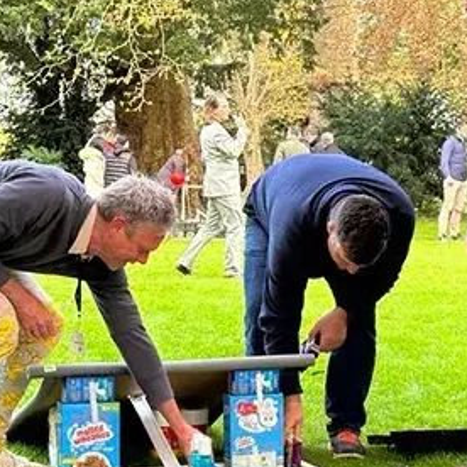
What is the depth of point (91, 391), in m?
4.953
